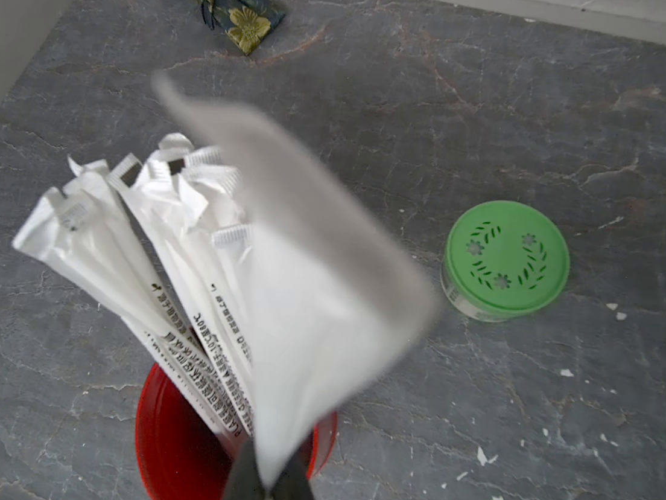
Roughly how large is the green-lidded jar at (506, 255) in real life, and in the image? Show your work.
Real size ~ 7.0 cm
Edge pixels: (506, 200), (506, 320)
Size in pixels = 320 - 200 = 120 px
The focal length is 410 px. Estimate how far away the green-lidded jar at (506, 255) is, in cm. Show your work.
Depth = focal length * real size / size in pixels = 410 * 7.0 / 120 = 23.9 cm
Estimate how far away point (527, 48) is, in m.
0.343
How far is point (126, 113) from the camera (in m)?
0.432
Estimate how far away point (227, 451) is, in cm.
24.3
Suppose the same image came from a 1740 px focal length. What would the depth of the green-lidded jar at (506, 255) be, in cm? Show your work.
Depth = focal length * real size / size in pixels = 1740 * 7.0 / 120 = 101.5 cm
